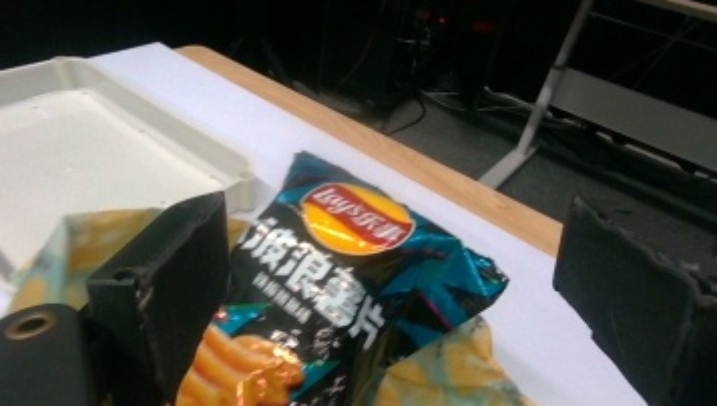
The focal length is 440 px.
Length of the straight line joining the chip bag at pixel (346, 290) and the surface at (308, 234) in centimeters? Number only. 3.5
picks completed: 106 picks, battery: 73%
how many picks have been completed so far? 106 picks
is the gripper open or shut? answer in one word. open
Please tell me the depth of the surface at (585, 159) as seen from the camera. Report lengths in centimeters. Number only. 181.7
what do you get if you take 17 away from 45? it's 28
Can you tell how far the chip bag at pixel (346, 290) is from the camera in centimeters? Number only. 21.4
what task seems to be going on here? picking up a bag of chips
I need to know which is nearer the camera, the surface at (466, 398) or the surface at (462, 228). surface at (466, 398)
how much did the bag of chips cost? i can't tell the price of the chips from the photo.
